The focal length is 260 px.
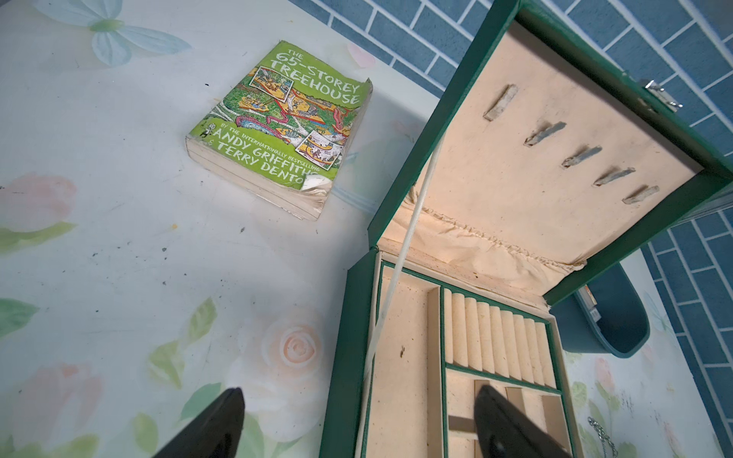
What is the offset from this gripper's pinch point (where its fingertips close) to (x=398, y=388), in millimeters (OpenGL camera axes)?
(31, -52, -101)

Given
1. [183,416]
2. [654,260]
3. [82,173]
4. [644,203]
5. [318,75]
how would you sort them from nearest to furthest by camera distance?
[183,416], [82,173], [644,203], [318,75], [654,260]

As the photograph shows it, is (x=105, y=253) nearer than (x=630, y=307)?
Yes

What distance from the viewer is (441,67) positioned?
1.519 ft

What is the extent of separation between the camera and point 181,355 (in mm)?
186

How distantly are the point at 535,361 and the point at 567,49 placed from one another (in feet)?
0.80

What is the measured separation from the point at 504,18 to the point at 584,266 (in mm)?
246

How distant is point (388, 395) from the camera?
19.1 centimetres

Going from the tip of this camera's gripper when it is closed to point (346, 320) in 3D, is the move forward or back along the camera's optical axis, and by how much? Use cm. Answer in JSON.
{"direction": "forward", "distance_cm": 13.3}

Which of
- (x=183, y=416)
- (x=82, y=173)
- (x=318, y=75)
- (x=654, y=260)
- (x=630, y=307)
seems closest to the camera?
(x=183, y=416)

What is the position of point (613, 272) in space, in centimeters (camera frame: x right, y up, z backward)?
(39.2, -3.8, -39.3)

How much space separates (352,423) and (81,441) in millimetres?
162

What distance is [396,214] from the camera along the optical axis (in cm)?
21.6

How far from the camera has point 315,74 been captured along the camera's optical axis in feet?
1.04

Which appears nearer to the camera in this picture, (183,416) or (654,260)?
(183,416)

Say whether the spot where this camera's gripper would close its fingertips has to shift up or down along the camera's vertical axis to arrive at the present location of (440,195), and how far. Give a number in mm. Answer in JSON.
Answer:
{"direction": "up", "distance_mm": 90}

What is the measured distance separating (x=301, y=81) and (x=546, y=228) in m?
0.30

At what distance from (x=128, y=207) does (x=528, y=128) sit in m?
0.31

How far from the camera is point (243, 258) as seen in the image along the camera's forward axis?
0.751ft

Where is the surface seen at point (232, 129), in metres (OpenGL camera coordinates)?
(-0.117, 0.101, -0.240)

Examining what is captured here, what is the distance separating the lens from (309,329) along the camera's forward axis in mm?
230

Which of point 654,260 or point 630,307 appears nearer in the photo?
point 630,307

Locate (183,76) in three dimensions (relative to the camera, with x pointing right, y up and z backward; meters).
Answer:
(-0.185, 0.168, -0.272)

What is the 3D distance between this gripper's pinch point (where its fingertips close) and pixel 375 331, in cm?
8.5

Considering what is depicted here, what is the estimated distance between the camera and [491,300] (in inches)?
9.99

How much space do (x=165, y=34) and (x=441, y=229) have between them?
35.5cm

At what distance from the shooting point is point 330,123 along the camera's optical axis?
0.29 metres
